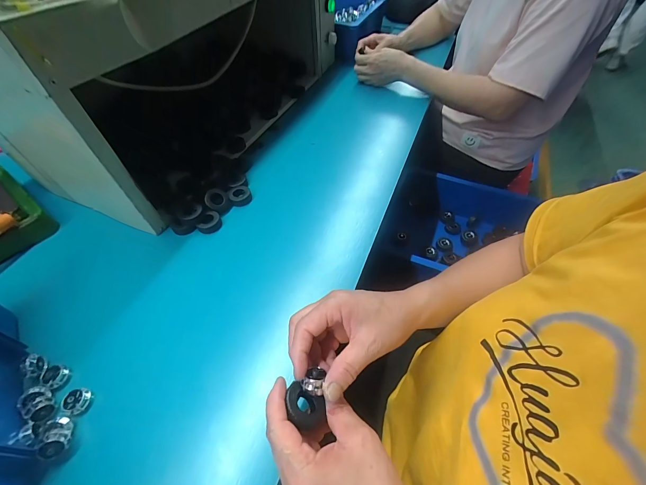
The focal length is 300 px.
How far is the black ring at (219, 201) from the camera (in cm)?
48.7
